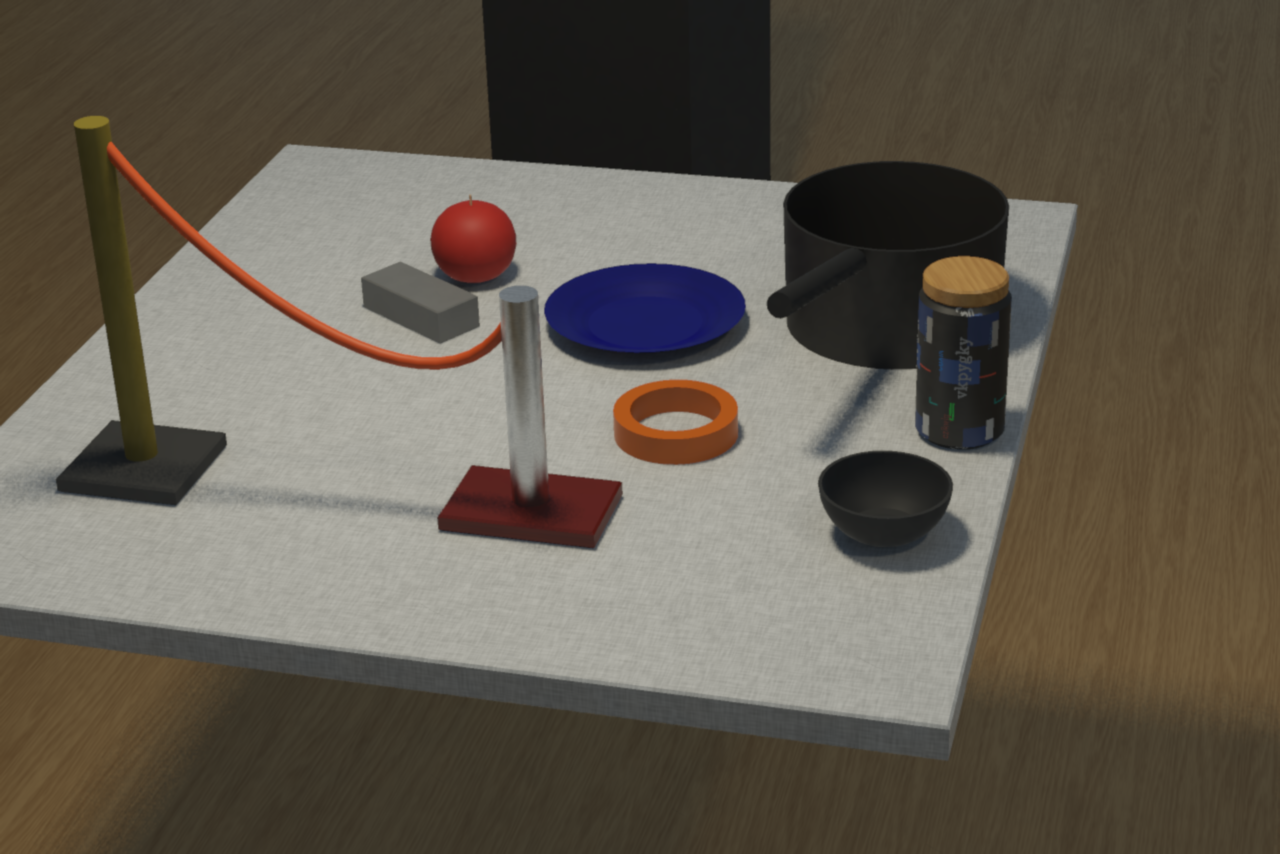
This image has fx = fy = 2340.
### How much distance separates the camera from the bowl at (885, 496)? I need it in meters. Format: JSON
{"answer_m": 1.84}

### how far away is the jar at (963, 352) from the camera in this shot
I need it in meters. Format: JSON
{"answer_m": 1.88}

### the block at (420, 302) vs pixel (649, 782), which is further away
Format: JSON
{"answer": "pixel (649, 782)"}

### Where along the depth axis is the pot at (878, 279), counting from the camera? I need it in meters. Format: JSON
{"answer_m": 2.01}

### What distance is pixel (920, 332) from the camera at? I need it in meters. Format: JSON
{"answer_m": 1.90}

### Depth of pixel (260, 786) from the viewer? I need it in meters. Format: JSON
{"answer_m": 3.01}

### camera distance: pixel (162, 435) less than pixel (429, 179)? Format: JSON
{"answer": true}

